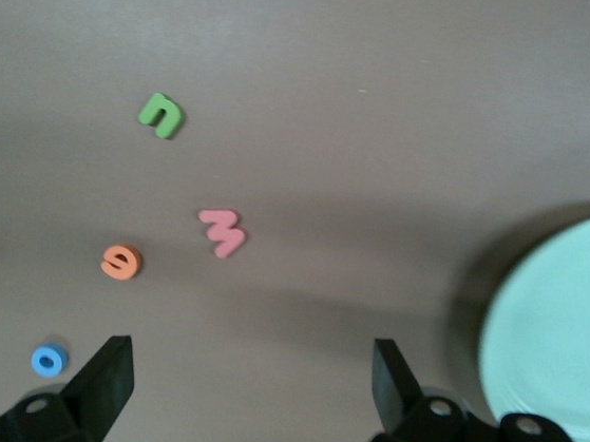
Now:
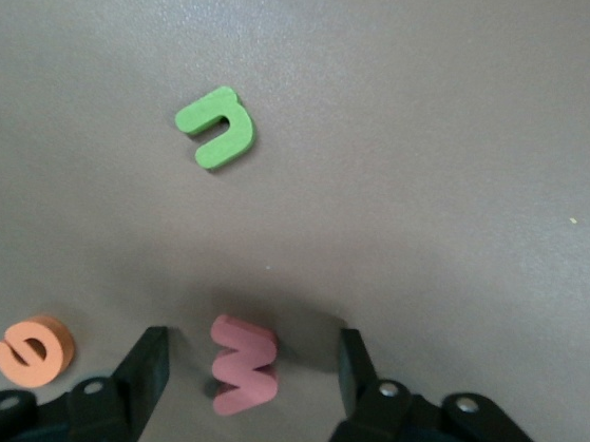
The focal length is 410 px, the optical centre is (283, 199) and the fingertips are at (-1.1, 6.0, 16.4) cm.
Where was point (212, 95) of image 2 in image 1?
[152, 99]
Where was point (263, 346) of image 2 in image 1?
[229, 216]
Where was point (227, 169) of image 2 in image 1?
[174, 134]
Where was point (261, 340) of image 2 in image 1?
[227, 213]
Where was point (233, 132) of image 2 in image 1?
[170, 115]
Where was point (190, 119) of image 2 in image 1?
[146, 116]
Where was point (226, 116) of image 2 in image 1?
[163, 108]
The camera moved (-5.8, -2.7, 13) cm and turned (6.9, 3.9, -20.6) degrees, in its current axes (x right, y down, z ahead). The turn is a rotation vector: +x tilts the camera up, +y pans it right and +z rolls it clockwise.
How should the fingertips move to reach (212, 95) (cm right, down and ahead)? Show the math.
Same point in image 1: (152, 99)
Lens distortion: small
With the camera's turn undone = (152, 99) rotated by (-6.9, -3.9, 20.6) degrees = (160, 104)
Parallax in x = 160 - 212 = -52 px
Pixels from centre = 160 - 283 = -123 px
Depth = (focal length * move right - pixels from centre * move ahead) / parallax = (410 * (-5.8) - (-123) * 13) / (-52) = (-2378 - (-1599)) / (-52) = -779 / (-52) = 15.0 cm
Right of the camera = (x - centre x) * depth / focal length = (212 - 283) * 15.0 / 410 = -2.6 cm
Down from the camera = (y - centre y) * depth / focal length = (95 - 199) * 15.0 / 410 = -3.8 cm
From the fingertips = (right, down, depth) - fingertips = (-2.6, -3.8, 15.0) - (-1.1, 6.0, 16.4) = (-1.5, -9.8, -1.4) cm
Would the fingertips close on that exact spot? no
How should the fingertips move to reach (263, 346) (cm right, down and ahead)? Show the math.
Same point in image 1: (229, 216)
Lens distortion: small
With the camera's turn undone = (229, 216) rotated by (-6.9, -3.9, 20.6) degrees = (189, 240)
Parallax in y = 240 - 346 = -106 px
Pixels from centre = 240 - 199 = 41 px
Depth = (focal length * move down - pixels from centre * move ahead) / parallax = (410 * (-2.7) - 41 * 13) / (-106) = (-1107 - 533) / (-106) = -1640 / (-106) = 15.5 cm
Right of the camera = (x - centre x) * depth / focal length = (263 - 283) * 15.5 / 410 = -0.8 cm
Down from the camera = (y - centre y) * depth / focal length = (346 - 199) * 15.5 / 410 = 5.6 cm
From the fingertips = (right, down, depth) - fingertips = (-0.8, 5.6, 15.5) - (-1.1, 6.0, 16.4) = (0.3, -0.4, -0.9) cm
Would the fingertips close on that exact spot? yes
